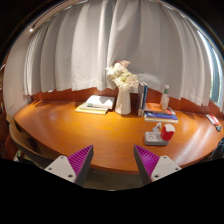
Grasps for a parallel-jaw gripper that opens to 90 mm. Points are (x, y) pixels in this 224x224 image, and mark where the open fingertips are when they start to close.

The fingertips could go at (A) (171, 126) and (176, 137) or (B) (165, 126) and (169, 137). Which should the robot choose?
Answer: B

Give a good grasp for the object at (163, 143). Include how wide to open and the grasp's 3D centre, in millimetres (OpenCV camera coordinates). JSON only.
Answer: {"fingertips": [[161, 128], [174, 135]], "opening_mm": 82, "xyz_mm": [274, 99, 359]}

